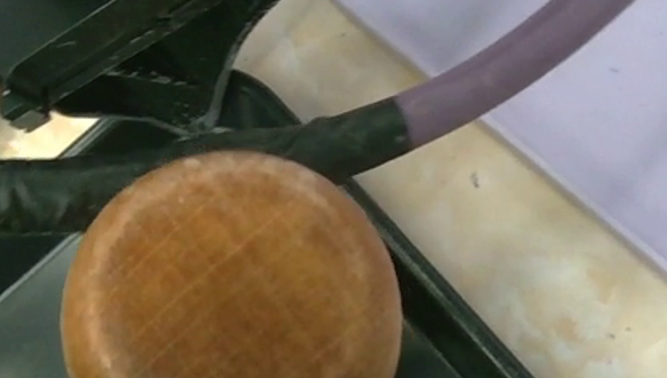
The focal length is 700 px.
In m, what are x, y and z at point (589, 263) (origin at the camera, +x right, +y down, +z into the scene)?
(0.083, 0.025, 0.233)

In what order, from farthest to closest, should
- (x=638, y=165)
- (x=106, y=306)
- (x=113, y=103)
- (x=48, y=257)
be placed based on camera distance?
(x=48, y=257) > (x=638, y=165) > (x=113, y=103) > (x=106, y=306)

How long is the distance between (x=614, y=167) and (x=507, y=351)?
0.248 ft

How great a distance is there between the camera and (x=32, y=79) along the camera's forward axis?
0.538ft

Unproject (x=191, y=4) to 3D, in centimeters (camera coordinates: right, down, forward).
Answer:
(-3.4, -4.4, 16.5)

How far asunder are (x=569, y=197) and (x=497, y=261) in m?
0.03

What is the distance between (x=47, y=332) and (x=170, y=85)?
10.8 cm

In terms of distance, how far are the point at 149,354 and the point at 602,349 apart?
0.19 m

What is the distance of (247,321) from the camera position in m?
0.07

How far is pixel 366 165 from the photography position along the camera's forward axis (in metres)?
0.09

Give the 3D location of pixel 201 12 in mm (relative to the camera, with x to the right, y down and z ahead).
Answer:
(-36, -47, 187)

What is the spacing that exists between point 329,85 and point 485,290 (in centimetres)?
9.3

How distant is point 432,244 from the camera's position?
0.24 metres

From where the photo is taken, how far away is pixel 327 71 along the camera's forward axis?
265mm

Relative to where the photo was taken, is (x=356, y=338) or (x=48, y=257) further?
(x=48, y=257)

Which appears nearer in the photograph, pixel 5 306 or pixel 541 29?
pixel 541 29

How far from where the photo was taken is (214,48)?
0.20 m

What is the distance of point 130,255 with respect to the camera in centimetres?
7.4

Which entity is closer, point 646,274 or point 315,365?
point 315,365

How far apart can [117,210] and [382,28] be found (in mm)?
204

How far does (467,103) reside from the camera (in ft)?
0.29

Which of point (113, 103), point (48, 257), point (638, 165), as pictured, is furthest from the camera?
point (48, 257)

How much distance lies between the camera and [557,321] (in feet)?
0.75
